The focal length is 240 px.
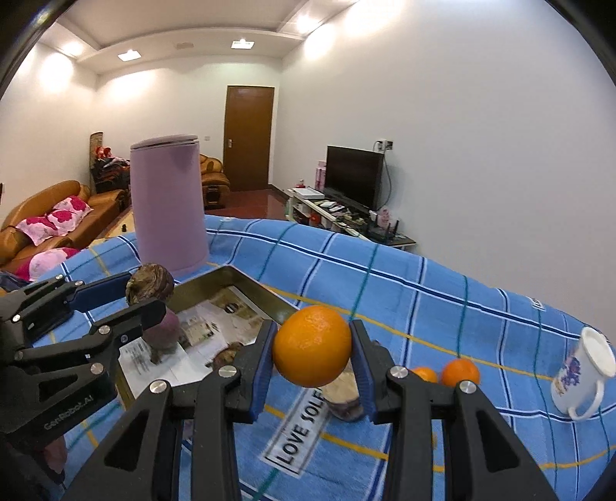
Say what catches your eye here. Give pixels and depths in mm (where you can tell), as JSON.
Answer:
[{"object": "white printed mug", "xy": [581, 367]}, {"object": "purple fruit", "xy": [164, 331], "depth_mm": 200}]

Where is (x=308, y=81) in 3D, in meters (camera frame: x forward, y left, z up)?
(2.475, 0.030, 2.476)

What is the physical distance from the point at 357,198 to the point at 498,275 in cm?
120.3

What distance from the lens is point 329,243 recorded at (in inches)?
14.86

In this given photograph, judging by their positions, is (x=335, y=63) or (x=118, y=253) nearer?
(x=118, y=253)

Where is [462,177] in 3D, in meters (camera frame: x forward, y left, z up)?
(1.091, -0.878, 0.504)

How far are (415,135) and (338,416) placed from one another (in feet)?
5.513

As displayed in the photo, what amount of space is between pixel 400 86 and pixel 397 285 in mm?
1756

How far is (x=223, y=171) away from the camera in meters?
3.836

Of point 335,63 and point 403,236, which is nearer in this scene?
point 403,236

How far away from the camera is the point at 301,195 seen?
2208mm

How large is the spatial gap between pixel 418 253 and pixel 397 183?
1.735 ft

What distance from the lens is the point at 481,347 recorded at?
9.82 inches

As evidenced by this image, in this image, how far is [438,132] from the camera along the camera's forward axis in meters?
1.154

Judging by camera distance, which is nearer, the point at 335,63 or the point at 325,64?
the point at 335,63

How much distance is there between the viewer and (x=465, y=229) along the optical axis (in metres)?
1.138

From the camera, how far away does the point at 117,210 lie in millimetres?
2252

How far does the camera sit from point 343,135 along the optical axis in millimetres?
2049
